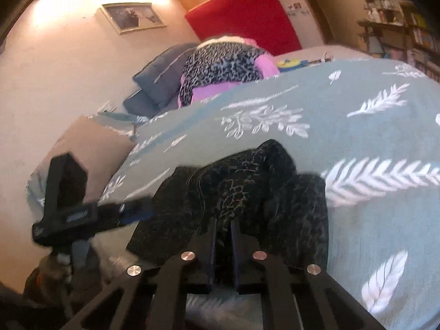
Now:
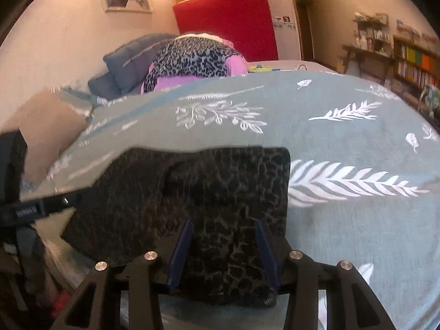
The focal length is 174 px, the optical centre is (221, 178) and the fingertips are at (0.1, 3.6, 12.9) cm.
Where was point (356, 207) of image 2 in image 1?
[394, 201]
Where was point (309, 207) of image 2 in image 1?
[355, 204]
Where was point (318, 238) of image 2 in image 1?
[362, 233]
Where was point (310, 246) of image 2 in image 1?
[356, 240]
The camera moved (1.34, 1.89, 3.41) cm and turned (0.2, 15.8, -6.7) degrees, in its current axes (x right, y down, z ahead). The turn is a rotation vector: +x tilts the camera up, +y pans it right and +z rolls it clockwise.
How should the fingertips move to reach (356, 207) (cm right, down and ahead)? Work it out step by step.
In image 1: (394, 201)
Lens distortion: too large to triangulate
Depth by eye ≈ 15.8 cm
Right of the camera ≈ 16.1 cm
Down from the camera ≈ 3.4 cm
Offset = (right, down, depth) - fingertips = (16.1, 3.4, 15.8) - (0.1, 3.6, 12.9) = (16.0, -0.2, 2.9) cm
Between the fingers? no
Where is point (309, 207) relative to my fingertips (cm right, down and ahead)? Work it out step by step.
In image 1: (355, 204)
Lens distortion: too large to triangulate
Depth by eye ≈ 18.1 cm
Right of the camera ≈ 10.2 cm
Down from the camera ≈ 3.4 cm
Offset = (right, down, depth) - fingertips = (10.2, 3.4, 18.1) - (0.1, 3.6, 12.9) = (10.1, -0.2, 5.2) cm
Between the fingers? no
